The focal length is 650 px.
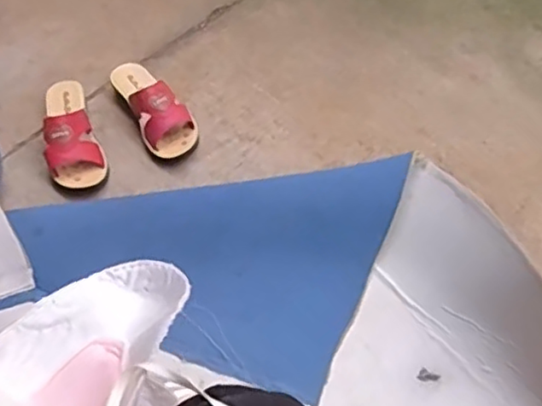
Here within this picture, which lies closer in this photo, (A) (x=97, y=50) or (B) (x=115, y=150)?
(B) (x=115, y=150)

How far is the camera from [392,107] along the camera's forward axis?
1134 mm

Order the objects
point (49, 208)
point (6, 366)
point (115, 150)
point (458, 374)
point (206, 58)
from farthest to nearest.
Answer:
point (206, 58), point (115, 150), point (49, 208), point (458, 374), point (6, 366)

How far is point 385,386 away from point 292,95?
21.45 inches

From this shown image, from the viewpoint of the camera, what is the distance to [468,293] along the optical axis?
0.87 metres

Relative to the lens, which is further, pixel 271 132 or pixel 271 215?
pixel 271 132

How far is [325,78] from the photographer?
1.18 m

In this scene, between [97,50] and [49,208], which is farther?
[97,50]

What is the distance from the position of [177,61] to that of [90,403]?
80.6 centimetres

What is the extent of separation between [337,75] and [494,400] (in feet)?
2.07

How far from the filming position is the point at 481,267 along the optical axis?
0.87 meters

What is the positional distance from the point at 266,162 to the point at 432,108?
1.058 feet

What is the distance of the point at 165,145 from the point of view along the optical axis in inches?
39.85

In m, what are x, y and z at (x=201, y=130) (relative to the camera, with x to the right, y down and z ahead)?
(-0.114, -0.120, 1.063)

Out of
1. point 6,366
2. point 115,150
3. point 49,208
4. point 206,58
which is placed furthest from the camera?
point 206,58

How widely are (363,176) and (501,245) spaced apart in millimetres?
205

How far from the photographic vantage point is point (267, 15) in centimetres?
127.3

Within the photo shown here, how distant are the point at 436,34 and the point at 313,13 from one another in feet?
0.79

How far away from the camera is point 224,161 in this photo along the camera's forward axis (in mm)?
1030

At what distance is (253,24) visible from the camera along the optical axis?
1.25 meters

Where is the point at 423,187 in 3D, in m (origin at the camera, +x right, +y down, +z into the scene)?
(0.216, -0.022, 0.919)

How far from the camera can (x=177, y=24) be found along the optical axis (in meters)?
1.24

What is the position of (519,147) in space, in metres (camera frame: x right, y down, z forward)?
(0.416, -0.092, 1.089)
